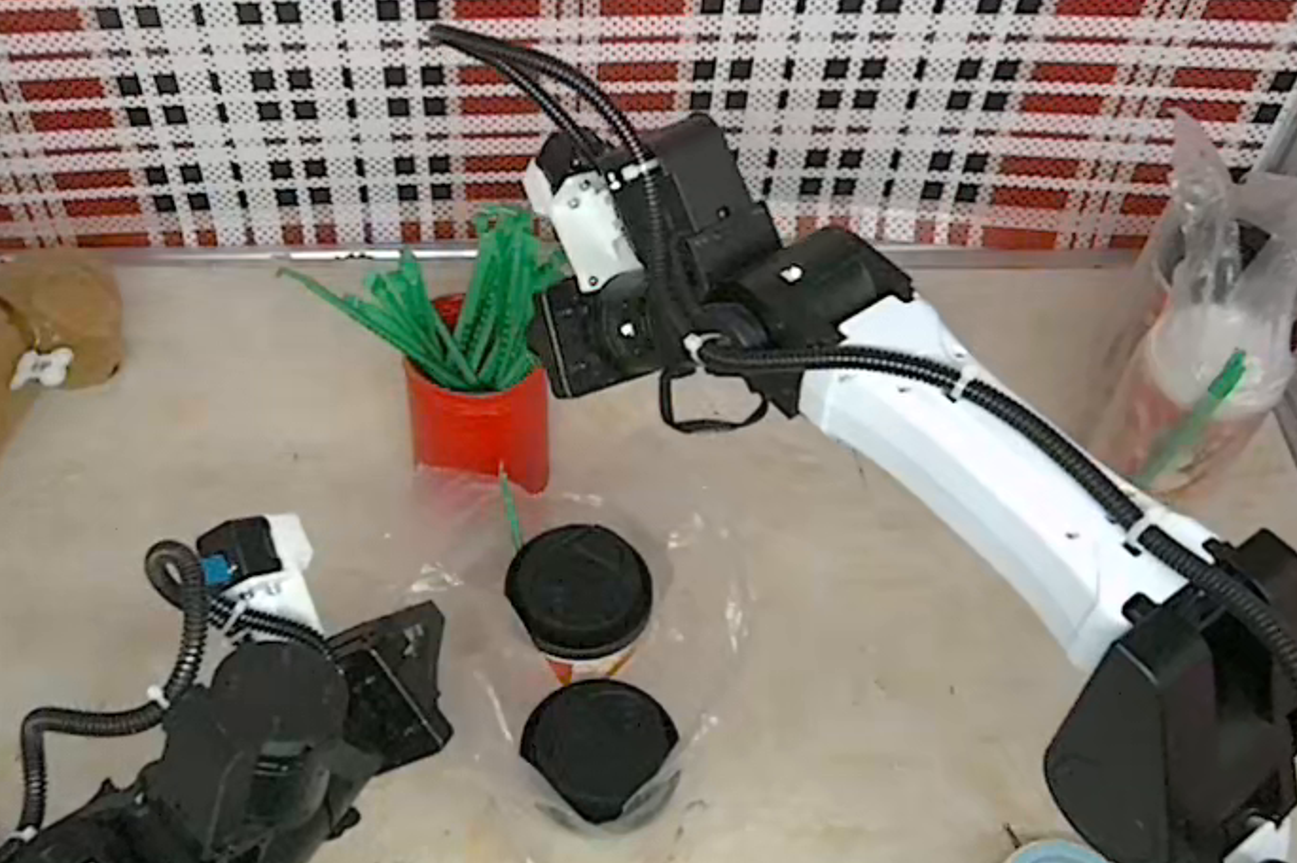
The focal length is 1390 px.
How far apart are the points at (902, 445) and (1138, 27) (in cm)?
67.4
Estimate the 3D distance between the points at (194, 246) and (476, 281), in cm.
40.9
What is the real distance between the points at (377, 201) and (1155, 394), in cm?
67.1
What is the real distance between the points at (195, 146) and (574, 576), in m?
0.586
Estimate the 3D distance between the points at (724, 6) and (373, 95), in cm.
29.6
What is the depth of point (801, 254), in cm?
64.9
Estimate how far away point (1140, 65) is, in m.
1.128
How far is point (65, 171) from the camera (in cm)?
120.7
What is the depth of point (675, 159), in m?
0.666
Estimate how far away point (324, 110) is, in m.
1.174
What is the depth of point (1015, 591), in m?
0.581
